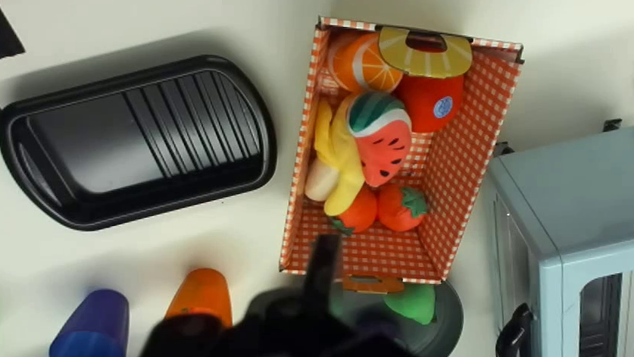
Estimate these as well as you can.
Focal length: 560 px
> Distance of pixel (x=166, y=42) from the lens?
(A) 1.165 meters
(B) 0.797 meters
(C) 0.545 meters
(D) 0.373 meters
(C) 0.545 meters
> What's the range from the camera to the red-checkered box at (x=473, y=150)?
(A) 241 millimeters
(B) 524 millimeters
(B) 524 millimeters
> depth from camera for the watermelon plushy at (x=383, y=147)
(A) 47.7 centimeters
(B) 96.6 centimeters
(A) 47.7 centimeters
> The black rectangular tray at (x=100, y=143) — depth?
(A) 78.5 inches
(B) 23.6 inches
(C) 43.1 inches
(B) 23.6 inches
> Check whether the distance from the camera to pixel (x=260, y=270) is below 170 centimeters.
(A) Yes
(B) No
(A) Yes
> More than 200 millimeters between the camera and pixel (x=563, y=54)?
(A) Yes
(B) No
(A) Yes
